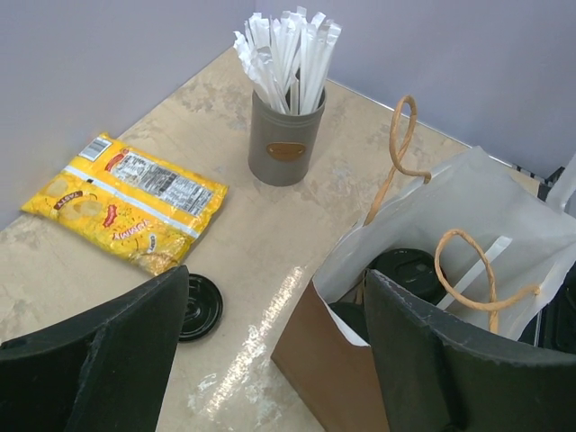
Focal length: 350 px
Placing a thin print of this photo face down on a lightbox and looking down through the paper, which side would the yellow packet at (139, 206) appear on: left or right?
right
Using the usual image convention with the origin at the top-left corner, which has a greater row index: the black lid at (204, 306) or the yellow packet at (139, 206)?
the black lid
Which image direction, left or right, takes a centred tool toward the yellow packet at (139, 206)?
left
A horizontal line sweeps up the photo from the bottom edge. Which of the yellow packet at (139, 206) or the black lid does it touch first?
the black lid
